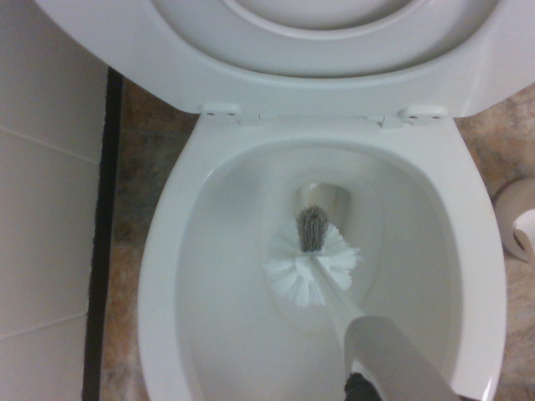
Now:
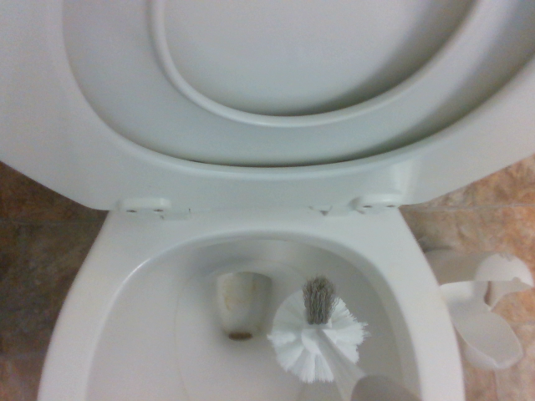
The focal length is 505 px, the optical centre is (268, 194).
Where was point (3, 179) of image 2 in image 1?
[135, 96]
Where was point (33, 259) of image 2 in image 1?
[155, 164]
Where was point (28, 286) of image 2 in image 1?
[152, 186]
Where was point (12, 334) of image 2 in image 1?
[138, 223]
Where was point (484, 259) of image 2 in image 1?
out of view
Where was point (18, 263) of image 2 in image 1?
[145, 166]
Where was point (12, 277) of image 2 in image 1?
[139, 177]
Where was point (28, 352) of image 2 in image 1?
hidden
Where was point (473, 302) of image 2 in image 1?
out of view
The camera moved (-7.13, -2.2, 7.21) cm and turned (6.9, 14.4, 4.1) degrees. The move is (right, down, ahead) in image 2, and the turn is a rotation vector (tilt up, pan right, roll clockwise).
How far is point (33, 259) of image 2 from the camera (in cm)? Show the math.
Match in image 1: (155, 164)
Lens distortion: small
Without the rotation = (155, 164) rotated by (-6.9, -14.4, -4.1) degrees = (10, 239)
Shift in x = 10 − 33 = -23 px
Pixels from centre = 10 − 268 = -258 px
Depth = (focal length × move right − pixels from centre × move ahead) / shift = (505 × (-7.13) − (-258) × 7.21) / (-23) = (-3600.65 − (-1860.18)) / (-23) = -1740.47 / (-23) = 75.7 cm
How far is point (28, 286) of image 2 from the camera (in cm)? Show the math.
Match in image 1: (152, 186)
Lens distortion: small
Without the rotation = (152, 186) rotated by (-6.9, -14.4, -4.1) degrees = (8, 264)
Shift in y = 264 − 286 = -22 px
Pixels from centre = 264 − 194 = 70 px
Depth = (focal length × move down − pixels from centre × move ahead) / shift = (505 × (-2.2) − 70 × 7.21) / (-22) = (-1111 − 504.7) / (-22) = -1615.7 / (-22) = 73.4 cm
